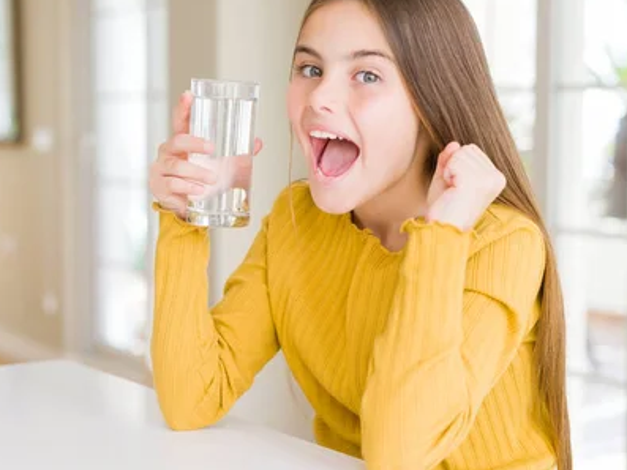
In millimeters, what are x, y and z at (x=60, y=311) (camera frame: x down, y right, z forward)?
(385, -1270, 5421)

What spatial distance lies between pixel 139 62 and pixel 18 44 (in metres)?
1.11

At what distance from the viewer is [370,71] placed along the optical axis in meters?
1.29

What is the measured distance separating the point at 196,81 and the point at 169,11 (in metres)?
2.94

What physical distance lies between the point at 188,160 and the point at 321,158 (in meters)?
0.21

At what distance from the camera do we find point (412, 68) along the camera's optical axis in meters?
1.28

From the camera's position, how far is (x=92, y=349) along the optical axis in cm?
533

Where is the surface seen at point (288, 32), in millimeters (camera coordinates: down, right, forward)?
(-729, -91, 3854)

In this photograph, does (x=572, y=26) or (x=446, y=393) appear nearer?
(x=446, y=393)

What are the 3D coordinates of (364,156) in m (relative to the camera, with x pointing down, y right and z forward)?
(-0.09, 0.06, 1.29)

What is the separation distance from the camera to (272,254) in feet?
4.76

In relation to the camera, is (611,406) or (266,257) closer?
(266,257)

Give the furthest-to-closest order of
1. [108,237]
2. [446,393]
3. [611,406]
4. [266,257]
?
[108,237]
[611,406]
[266,257]
[446,393]

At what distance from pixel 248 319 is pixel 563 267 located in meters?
1.75

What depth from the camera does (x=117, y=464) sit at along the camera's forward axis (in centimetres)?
103

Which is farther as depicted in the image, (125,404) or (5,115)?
(5,115)

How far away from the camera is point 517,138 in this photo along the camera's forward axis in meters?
3.09

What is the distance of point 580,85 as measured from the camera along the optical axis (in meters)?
2.89

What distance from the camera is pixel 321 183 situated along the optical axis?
130cm

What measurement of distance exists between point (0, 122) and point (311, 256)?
4.84 meters

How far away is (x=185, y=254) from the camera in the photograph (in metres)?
1.34

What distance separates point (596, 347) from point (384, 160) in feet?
5.99

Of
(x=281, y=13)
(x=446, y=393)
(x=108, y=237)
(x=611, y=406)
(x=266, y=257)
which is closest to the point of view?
(x=446, y=393)
